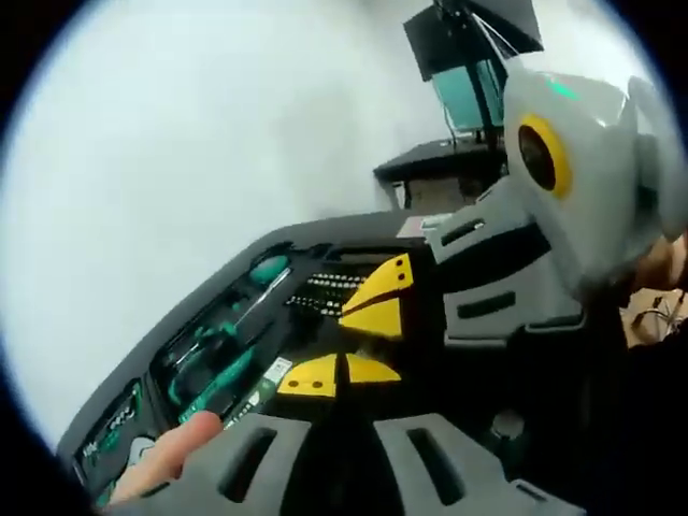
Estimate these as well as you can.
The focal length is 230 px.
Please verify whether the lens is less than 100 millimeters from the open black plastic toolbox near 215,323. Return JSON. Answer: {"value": false}
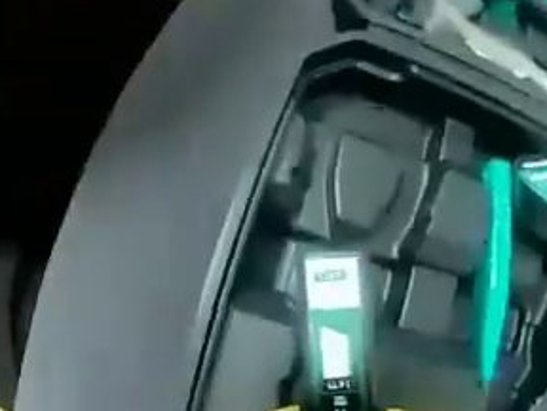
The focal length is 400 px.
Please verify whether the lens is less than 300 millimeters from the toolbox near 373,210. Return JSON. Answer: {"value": true}
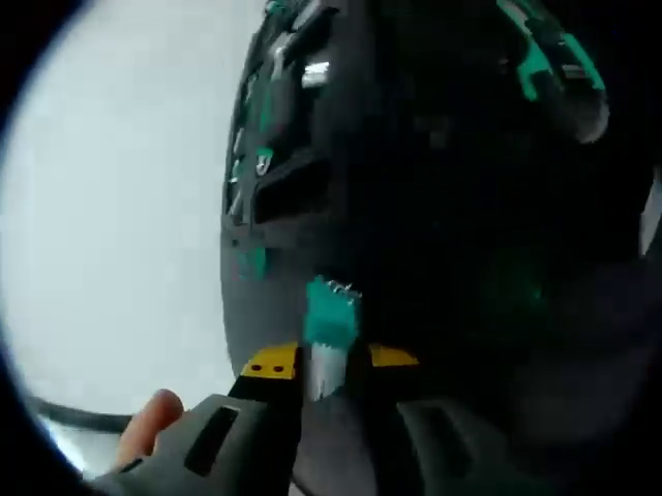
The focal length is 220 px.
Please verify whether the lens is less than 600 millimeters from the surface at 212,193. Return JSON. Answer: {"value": true}
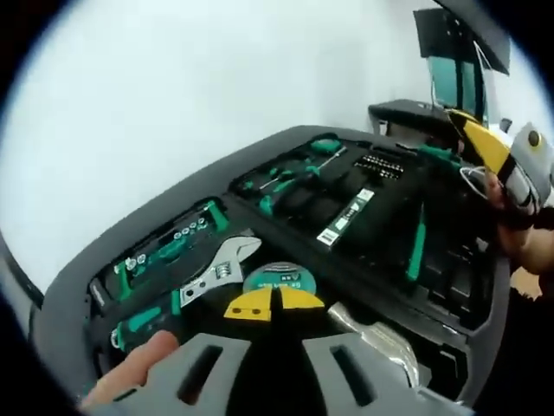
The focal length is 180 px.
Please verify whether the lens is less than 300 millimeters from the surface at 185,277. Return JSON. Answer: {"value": true}
